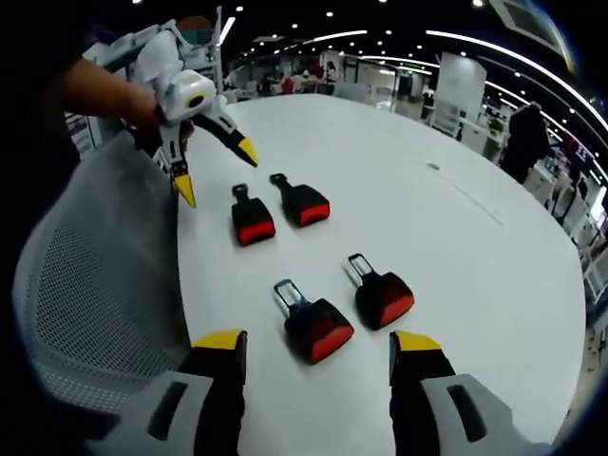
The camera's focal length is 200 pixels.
camera depth of point (290, 343) - 18 cm.
point (300, 393) distance from lens - 14 cm.
point (266, 365) distance from lens - 16 cm.
camera range to point (321, 225) - 30 cm.
point (180, 259) depth - 25 cm.
viewer distance to point (379, 78) - 337 cm.
camera-to-point (438, 291) distance - 22 cm.
